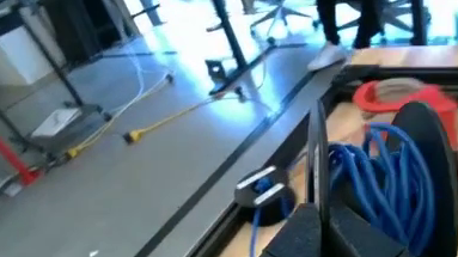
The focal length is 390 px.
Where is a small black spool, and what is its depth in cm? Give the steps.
Location: (249, 199)
Edges: (255, 170), (274, 223)
Apparent size = sqrt((274 - 255)^2 + (223 - 170)^2) = 56 px
Real size ≈ 6.8 cm
Distance = focal length * real size / apparent size = 390 * 6.8 / 56 = 47.4 cm
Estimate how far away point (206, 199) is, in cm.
202.3
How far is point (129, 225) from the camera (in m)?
2.025
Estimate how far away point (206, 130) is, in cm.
265.7
